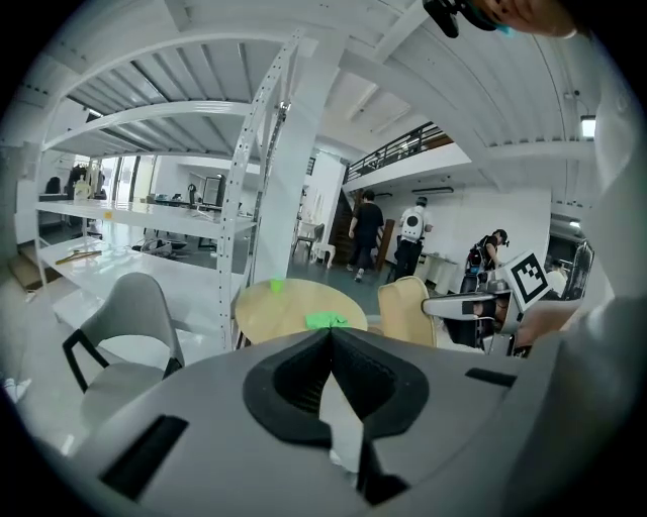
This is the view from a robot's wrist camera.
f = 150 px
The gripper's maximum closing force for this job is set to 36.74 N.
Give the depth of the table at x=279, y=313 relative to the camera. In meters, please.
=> 0.59 m.
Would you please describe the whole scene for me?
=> This is a fisheye view of a bright, white indoor workspace with a high ceiling and an upper level with a railing. Shelves and a chair are on the left, a round table is near the middle, and several people are in the background. Dark gripper parts fill the foreground, and a black-and-white square marker is visible on the right.
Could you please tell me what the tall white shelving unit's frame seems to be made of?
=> The shelving frame seems to be made of white-painted metal.
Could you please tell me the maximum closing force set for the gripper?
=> 36.74 N
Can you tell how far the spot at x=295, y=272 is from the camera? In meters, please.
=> 2.40 m.
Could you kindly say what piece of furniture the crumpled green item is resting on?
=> On the round table.
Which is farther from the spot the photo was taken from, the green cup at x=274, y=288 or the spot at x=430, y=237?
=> The spot at x=430, y=237.
